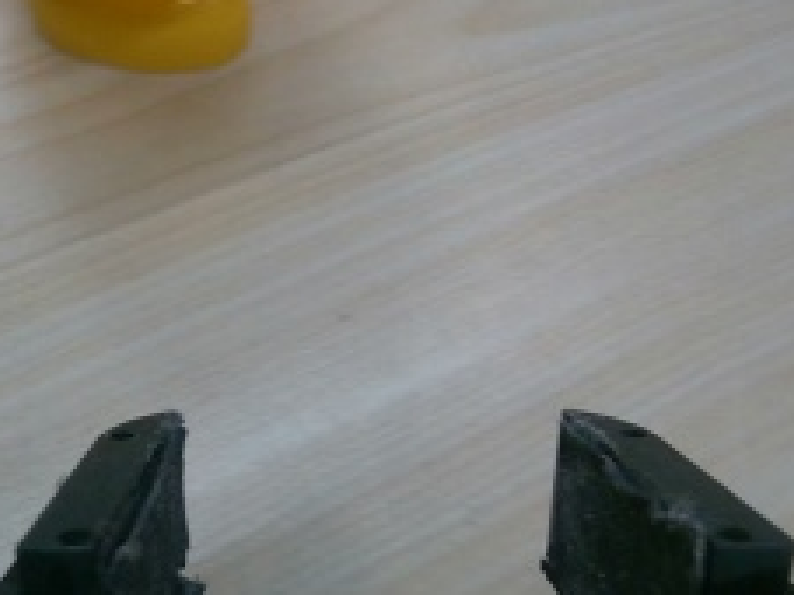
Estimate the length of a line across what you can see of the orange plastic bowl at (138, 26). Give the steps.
Real span ≈ 4.7 cm
Edge pixels: (40, 33), (250, 33)
Apparent span = 250 − 40 = 210 px
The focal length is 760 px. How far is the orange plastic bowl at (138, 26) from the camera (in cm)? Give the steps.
Distance from the camera = focal length × real span ÷ apparent span = 760 × 4.7 ÷ 210 = 17.0 cm
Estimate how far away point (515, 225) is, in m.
0.163
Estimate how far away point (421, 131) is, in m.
0.171
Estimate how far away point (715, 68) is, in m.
0.188
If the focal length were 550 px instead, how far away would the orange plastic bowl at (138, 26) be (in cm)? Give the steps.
Distance from the camera = focal length × real span ÷ apparent span = 550 × 4.7 ÷ 210 = 12.3 cm
